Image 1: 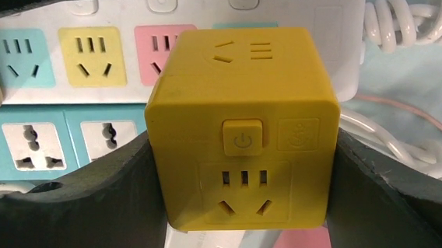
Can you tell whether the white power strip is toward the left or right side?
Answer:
left
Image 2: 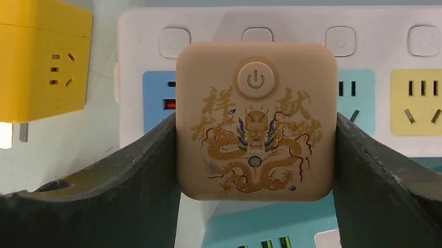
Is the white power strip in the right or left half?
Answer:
right
